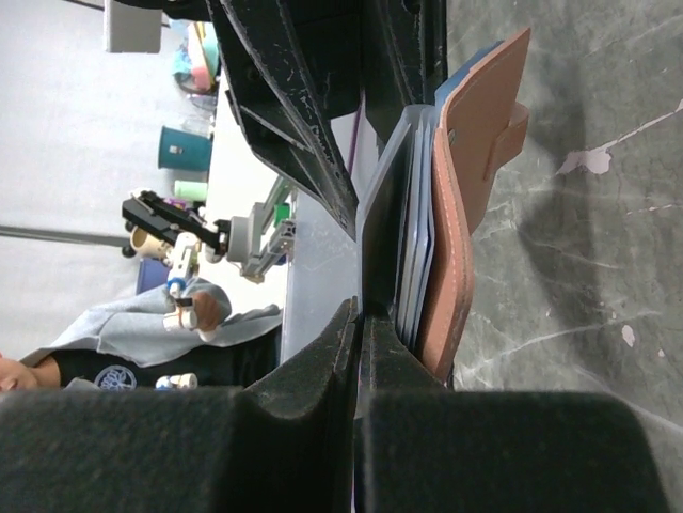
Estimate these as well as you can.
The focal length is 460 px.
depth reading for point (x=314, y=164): 19.3cm
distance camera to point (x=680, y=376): 15.6cm
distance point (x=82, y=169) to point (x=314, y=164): 292.0cm
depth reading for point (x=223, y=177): 277.6cm
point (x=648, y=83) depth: 18.1cm
